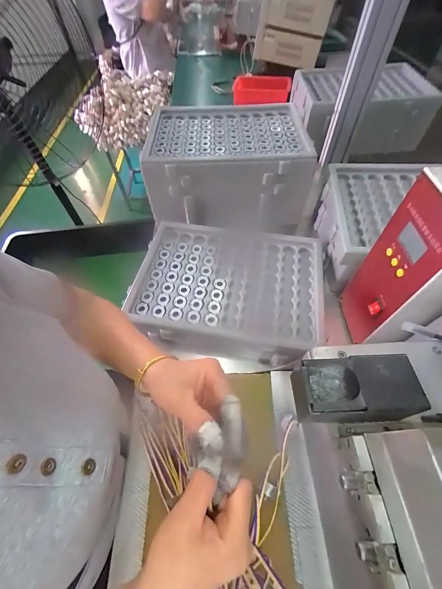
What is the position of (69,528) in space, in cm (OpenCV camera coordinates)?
(-11.9, 18.4, 19.9)

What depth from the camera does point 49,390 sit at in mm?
221

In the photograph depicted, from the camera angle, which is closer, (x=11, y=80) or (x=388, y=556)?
(x=388, y=556)

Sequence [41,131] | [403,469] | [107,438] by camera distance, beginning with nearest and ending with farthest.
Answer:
[107,438], [403,469], [41,131]

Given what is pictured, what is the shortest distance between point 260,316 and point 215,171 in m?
0.333

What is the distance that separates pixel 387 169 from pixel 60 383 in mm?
769

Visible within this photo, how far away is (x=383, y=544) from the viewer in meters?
0.190

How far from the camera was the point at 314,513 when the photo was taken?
328mm

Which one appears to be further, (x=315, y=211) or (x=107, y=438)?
(x=315, y=211)

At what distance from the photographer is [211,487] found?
188 millimetres

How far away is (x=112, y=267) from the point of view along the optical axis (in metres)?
0.980

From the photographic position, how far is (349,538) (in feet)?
1.021

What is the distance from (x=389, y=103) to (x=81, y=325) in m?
1.082

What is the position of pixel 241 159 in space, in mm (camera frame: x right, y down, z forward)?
(45, -299, 557)

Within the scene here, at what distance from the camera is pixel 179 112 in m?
0.719

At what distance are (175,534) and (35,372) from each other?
0.170 m

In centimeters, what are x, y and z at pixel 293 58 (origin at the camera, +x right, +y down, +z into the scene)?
(37.8, -123.1, 131.2)

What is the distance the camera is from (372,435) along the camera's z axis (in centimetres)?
22.7

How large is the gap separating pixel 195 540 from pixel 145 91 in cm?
173.0

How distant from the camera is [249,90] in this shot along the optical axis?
3.902 ft

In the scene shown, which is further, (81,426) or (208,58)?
(208,58)

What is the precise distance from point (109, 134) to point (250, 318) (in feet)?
5.027

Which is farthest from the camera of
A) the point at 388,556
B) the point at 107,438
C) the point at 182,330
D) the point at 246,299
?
the point at 246,299
